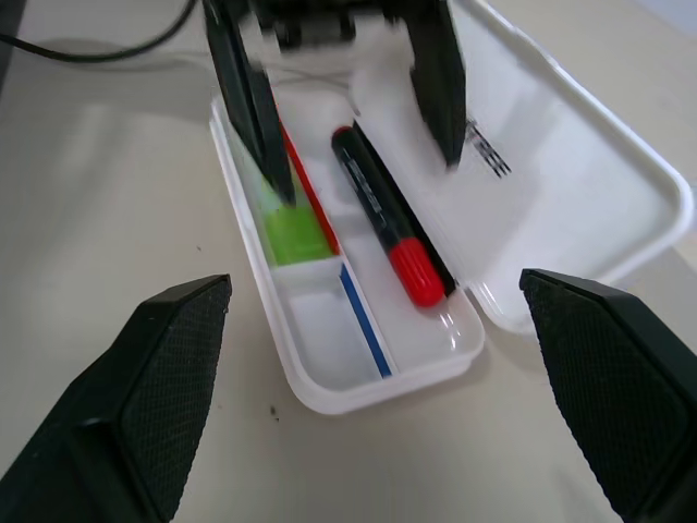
Can you tell how far the spot at pixel x=534, y=119 is from the camera? Report lengths in m.
0.188m.
Can you tell how far the spot at pixel x=169, y=380 is from the camera? Report lengths in m.
0.068m.
Can you tell how far the spot at pixel x=281, y=381 is from the camera? Report lengths in m.
0.171m.
Can you tell how far the spot at pixel x=94, y=182 is from the camera? Report lengths in m.
0.219m.
Can you tell how far the spot at pixel x=431, y=400 is from the camera? Report lengths in m.
0.176m.
Can you tell how far the spot at pixel x=182, y=436 is from the camera? Report lengths in m.
0.071m.
For this image, determine the depth of the spot at pixel x=602, y=110. Report lengths in m.
0.167m.
